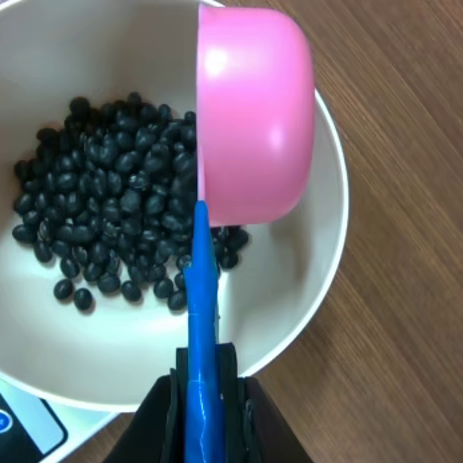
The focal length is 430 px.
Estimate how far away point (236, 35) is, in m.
0.124
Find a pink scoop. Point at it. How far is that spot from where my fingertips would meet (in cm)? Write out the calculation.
Where the fingertips would meet: pixel (209, 398), depth ≈ 9.5 cm
Pink scoop: pixel (255, 59), depth ≈ 12.2 cm
Ahead = object depth - fingertip depth = 12.2 - 9.5 = 2.7 cm
Right of the fingertips ≈ 1.3 cm
Down from the fingertips ≈ -8.6 cm
Total distance = sqrt(ahead^2 + right^2 + down^2) = sqrt(2.7^2 + 1.3^2 + (-8.6)^2) = 9.1 cm
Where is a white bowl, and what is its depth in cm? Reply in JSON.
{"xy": [47, 51], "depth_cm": 18.8}
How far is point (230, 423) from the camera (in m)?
0.078
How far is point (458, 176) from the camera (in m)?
0.309
